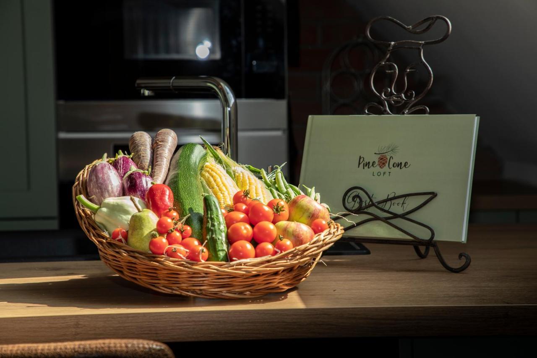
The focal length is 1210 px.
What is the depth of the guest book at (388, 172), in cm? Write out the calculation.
Edge pixels: (300, 177), (473, 177)
Physical size ≈ 26.7 cm
Apparent size = 473 - 300 = 173 px
Distance = focal length · physical size / apparent size = 1210 · 26.7 / 173 = 186.7 cm
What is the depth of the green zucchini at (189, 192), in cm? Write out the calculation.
Edge pixels: (193, 142), (200, 241)
Physical size ≈ 14.6 cm
Apparent size = √((200 - 193)² + (241 - 142)²) = 99 px
Distance = focal length · physical size / apparent size = 1210 · 14.6 / 99 = 178.4 cm
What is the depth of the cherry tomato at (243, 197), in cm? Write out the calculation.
Edge pixels: (232, 199), (252, 199)
Physical size ≈ 2.7 cm
Apparent size = 252 - 232 = 20 px
Distance = focal length · physical size / apparent size = 1210 · 2.7 / 20 = 163.3 cm
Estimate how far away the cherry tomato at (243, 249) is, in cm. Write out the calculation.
Edge pixels: (228, 251), (255, 251)
Physical size ≈ 3.5 cm
Apparent size = 255 - 228 = 27 px
Distance = focal length · physical size / apparent size = 1210 · 3.5 / 27 = 156.9 cm
